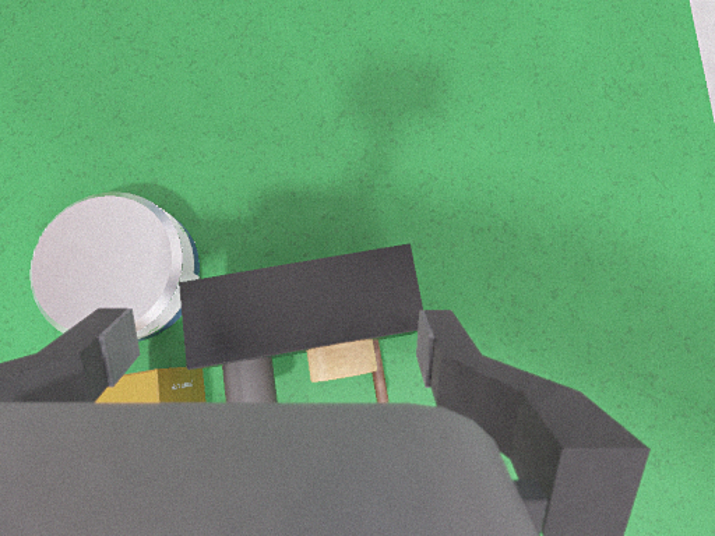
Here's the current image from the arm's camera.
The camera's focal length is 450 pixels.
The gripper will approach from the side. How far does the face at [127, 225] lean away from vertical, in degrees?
90 degrees
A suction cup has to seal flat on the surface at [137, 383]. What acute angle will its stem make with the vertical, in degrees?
0 degrees
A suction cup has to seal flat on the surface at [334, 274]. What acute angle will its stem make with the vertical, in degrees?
0 degrees
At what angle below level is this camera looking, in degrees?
79 degrees
